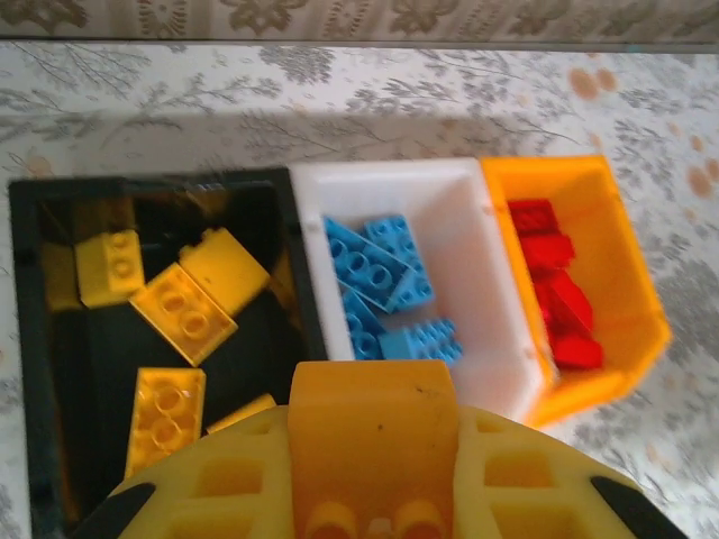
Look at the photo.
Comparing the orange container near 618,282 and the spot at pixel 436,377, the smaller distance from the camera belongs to the spot at pixel 436,377.
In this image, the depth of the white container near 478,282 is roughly 28 centimeters.
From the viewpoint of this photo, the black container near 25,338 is 17 centimeters away.
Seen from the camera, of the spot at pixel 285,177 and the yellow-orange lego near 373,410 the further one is the spot at pixel 285,177.
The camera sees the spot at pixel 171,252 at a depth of 26 centimeters.
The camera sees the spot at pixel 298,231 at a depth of 22 centimeters.
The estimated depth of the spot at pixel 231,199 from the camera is 22 centimeters.
